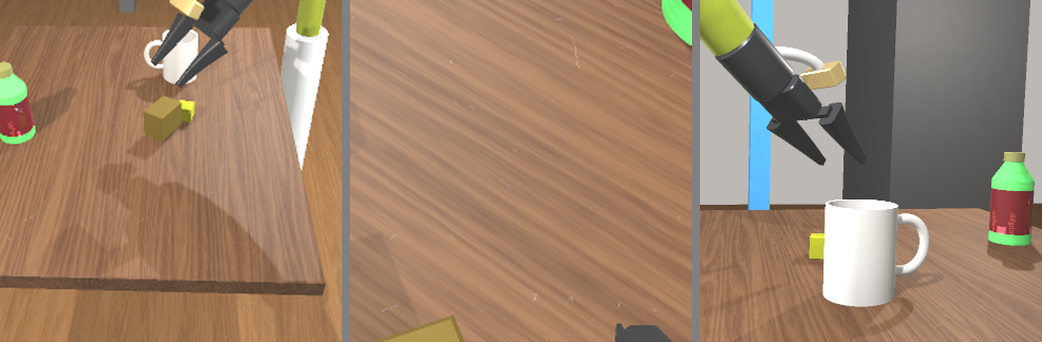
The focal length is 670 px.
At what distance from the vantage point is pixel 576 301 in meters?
0.235

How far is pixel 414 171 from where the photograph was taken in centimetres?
25.5

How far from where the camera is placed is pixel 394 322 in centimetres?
21.9

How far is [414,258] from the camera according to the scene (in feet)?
0.766

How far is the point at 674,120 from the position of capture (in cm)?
29.2

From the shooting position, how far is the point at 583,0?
32.8 centimetres

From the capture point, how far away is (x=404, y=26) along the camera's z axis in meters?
0.300

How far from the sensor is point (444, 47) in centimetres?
29.6
